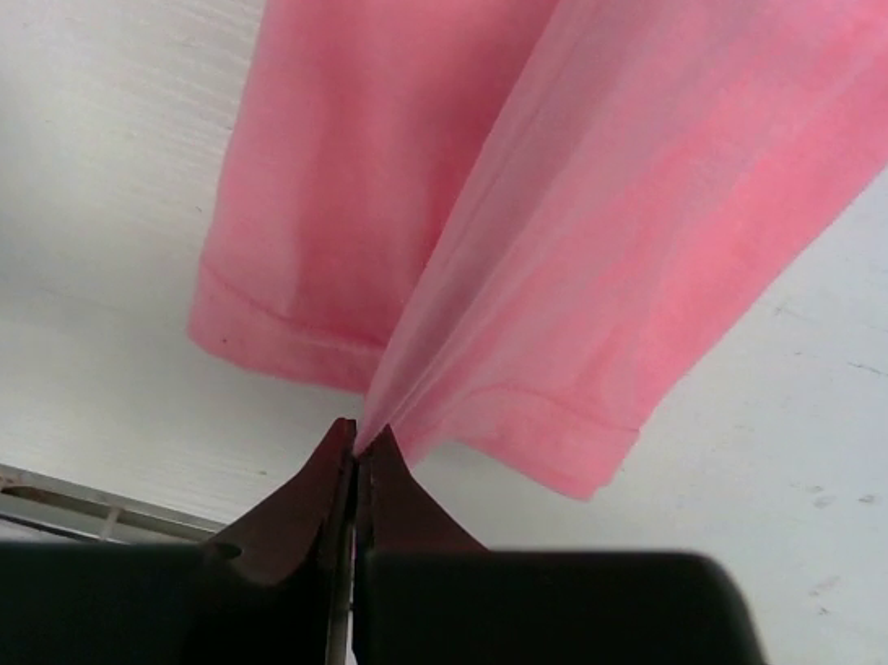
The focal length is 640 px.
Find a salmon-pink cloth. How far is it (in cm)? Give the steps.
Pixel: (514, 184)
Opposite edges: (212, 230), (818, 230)
Apparent size = 818 − 212 = 606 px
Actual size ≈ 17.6 cm
Depth = focal length × actual size / apparent size = 640 × 17.6 / 606 = 18.6 cm
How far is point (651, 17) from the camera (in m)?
0.15
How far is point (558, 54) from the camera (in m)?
0.16
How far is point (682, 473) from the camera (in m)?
0.24
